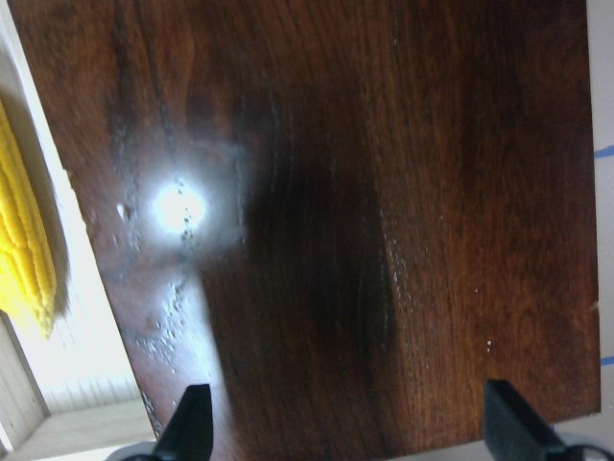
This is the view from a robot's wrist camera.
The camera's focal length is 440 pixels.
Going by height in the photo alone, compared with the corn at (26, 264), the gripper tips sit lower.
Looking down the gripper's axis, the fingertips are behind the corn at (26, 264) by 12.0 centimeters.
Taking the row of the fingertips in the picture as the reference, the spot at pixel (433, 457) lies below it.
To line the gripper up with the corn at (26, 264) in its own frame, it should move 19.1 centimeters left and 2.4 centimeters up.
